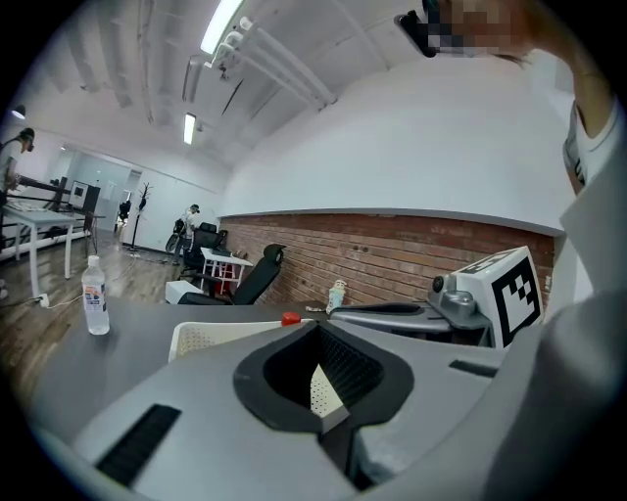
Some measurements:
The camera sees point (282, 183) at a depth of 1552 mm.
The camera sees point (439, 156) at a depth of 569 mm.
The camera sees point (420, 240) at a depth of 707 mm.
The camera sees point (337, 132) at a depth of 1131 mm.
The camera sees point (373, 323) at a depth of 111 mm.
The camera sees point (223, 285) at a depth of 2313 mm.
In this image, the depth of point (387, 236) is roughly 842 mm.
